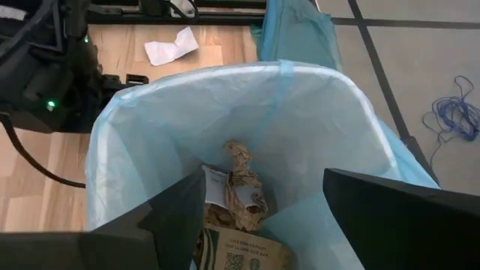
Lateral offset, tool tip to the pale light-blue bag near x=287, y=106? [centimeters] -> Roughly 2.8 centimeters to the right.
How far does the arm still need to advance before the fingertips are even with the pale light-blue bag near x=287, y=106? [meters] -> The pale light-blue bag near x=287, y=106 is 0.102 meters ahead.
